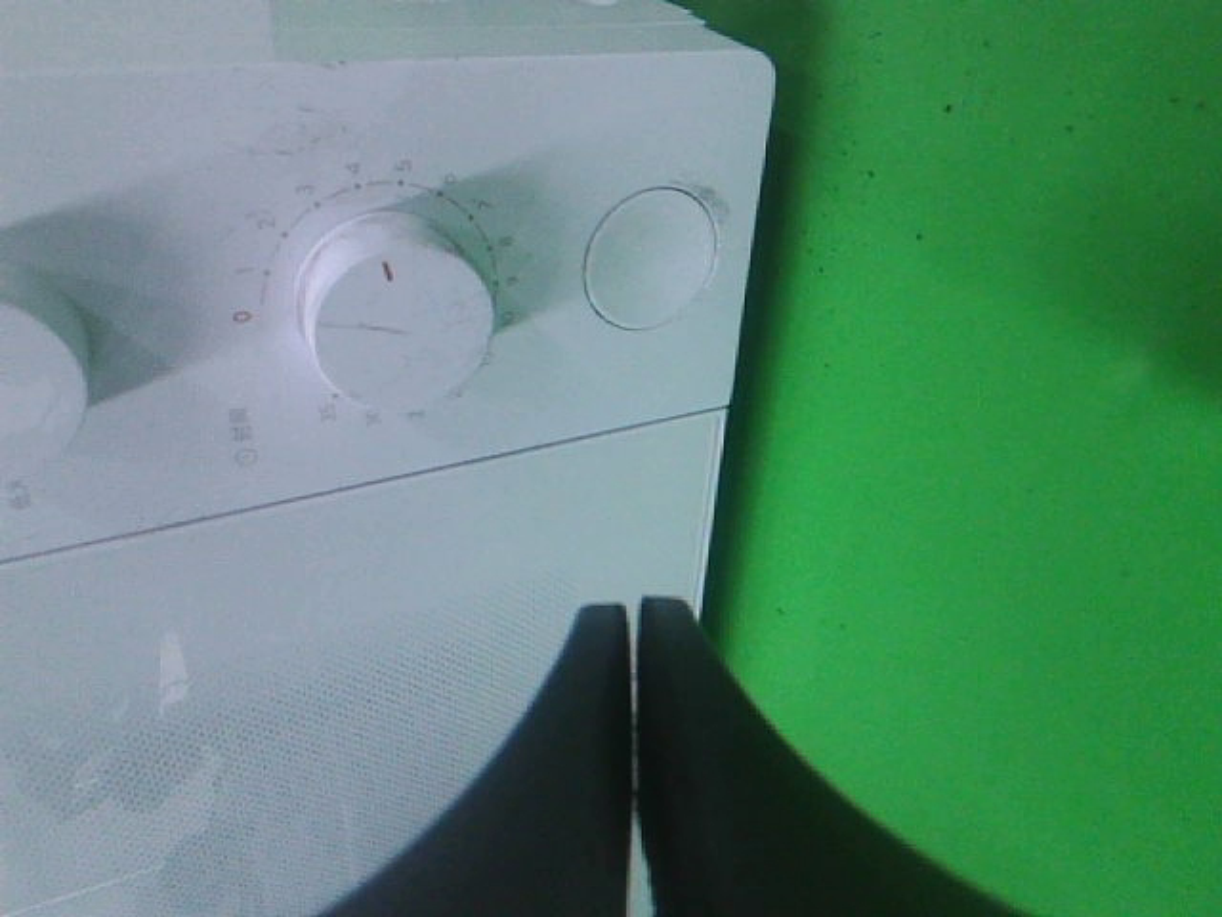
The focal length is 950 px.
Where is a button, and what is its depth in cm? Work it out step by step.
Position in the image: (650, 255)
Edge pixels: (596, 311), (704, 203)
Size in pixels = sqrt((704 - 596)^2 + (311 - 203)^2) = 153 px
Real size: about 3.4 cm
Depth = focal length * real size / size in pixels = 950 * 3.4 / 153 = 21.1 cm
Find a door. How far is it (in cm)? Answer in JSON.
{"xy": [344, 650], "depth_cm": 24.3}
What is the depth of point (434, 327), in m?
0.19
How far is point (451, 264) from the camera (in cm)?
18.1
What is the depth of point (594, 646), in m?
0.11
